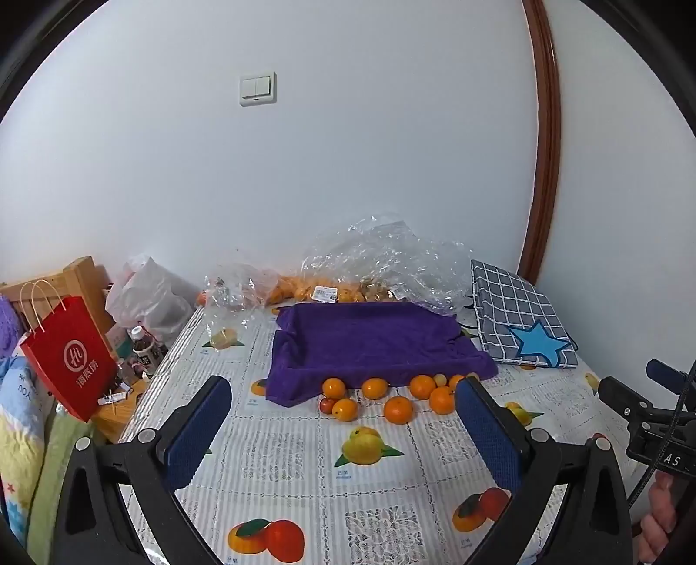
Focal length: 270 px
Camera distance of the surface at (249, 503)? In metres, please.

0.223

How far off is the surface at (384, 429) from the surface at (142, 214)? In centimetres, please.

80.1

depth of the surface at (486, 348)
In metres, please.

0.457

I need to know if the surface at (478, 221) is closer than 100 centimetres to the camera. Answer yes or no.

yes

